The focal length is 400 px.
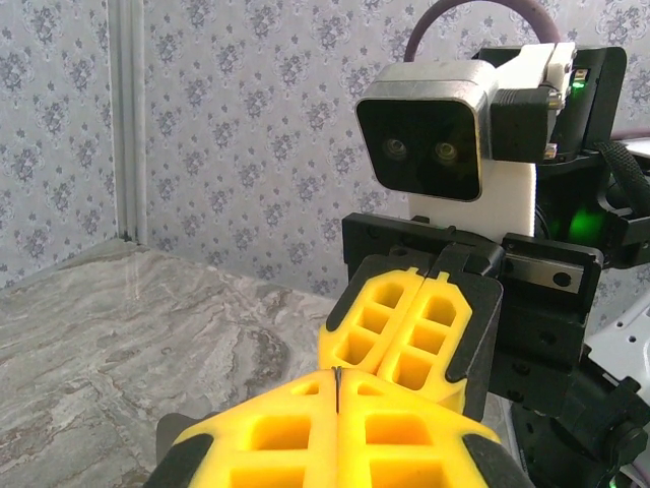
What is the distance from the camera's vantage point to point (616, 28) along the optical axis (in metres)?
0.543

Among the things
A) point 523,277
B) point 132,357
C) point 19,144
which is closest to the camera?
point 523,277

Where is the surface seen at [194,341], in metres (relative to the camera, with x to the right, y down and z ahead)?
(-0.184, 0.131, 0.540)

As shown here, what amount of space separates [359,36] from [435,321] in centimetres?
60.2

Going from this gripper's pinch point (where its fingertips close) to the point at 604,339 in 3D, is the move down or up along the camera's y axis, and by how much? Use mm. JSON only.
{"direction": "down", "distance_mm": 54}

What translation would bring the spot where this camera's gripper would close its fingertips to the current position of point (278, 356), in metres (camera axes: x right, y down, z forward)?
(-0.071, 0.117, 0.449)

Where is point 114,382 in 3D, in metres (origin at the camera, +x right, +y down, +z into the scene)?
(-0.248, 0.158, 0.453)

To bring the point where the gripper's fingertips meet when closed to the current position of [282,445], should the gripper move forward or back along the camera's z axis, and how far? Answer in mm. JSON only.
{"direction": "back", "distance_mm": 20}

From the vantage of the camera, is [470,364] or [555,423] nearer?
[470,364]

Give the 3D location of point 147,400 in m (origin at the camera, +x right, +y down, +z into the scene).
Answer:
(-0.202, 0.172, 0.439)

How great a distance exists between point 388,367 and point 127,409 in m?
0.407

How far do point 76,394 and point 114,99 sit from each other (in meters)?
0.535

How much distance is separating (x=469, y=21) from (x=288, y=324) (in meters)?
0.525

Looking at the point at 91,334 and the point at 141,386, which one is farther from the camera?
the point at 91,334

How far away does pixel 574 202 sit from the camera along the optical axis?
0.741 ft

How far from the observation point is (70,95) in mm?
640

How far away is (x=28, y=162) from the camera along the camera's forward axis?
1.966 ft

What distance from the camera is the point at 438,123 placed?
0.125 m

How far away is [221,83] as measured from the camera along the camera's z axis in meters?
0.701

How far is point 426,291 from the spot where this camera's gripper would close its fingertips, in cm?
5.8

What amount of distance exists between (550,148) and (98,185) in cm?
80.1

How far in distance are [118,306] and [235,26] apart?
48.6 cm

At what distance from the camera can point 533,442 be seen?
17.07 inches

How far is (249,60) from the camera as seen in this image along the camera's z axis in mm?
676

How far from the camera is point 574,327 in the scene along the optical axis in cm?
14.5

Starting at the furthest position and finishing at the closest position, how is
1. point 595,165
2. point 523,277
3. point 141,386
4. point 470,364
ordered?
point 141,386 → point 595,165 → point 523,277 → point 470,364

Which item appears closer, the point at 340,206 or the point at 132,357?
the point at 132,357
